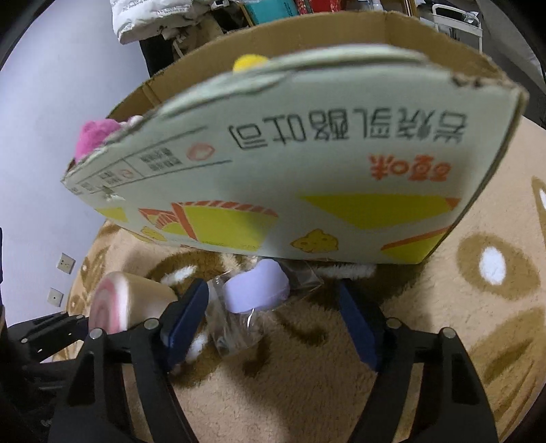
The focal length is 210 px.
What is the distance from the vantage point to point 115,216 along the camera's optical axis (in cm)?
13.0

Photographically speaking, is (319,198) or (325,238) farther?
(325,238)

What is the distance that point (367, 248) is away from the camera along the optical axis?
89 millimetres

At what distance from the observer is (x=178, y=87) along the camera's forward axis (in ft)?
0.549

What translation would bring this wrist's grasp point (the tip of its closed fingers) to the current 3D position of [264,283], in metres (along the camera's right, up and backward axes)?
(-0.006, 0.005, 0.015)

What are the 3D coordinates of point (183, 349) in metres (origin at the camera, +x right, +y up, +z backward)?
(-0.037, -0.051, -0.070)

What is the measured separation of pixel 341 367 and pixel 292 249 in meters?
0.070

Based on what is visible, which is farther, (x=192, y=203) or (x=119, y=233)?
(x=119, y=233)

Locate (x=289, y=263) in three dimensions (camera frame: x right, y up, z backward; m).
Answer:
(0.011, -0.023, -0.128)

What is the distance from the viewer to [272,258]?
0.428ft

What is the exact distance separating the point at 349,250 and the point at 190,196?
0.241ft

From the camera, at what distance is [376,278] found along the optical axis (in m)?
0.106

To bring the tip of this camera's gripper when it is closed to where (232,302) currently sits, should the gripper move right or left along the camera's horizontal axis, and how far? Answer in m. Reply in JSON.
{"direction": "left", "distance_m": 0.024}

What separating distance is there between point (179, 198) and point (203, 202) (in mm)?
11

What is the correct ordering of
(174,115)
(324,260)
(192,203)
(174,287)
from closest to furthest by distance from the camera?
(174,115) → (192,203) → (324,260) → (174,287)

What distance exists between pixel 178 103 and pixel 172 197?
0.050 meters

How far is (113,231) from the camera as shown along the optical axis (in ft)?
0.788

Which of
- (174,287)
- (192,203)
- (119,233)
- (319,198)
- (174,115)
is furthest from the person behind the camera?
(119,233)

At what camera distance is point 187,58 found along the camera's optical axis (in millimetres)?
136

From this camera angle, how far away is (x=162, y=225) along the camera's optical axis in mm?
117

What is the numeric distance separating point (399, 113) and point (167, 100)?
23.9 cm

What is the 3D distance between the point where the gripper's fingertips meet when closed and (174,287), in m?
0.081

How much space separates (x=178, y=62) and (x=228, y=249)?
18.2 centimetres

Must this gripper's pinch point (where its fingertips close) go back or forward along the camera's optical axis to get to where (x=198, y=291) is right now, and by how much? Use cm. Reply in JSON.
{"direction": "back", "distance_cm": 3.0}

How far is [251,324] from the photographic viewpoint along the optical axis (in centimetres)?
11.9

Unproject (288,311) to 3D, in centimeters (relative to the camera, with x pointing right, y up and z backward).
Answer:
(1.0, -5.0, -11.6)

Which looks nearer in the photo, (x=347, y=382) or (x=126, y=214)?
(x=347, y=382)
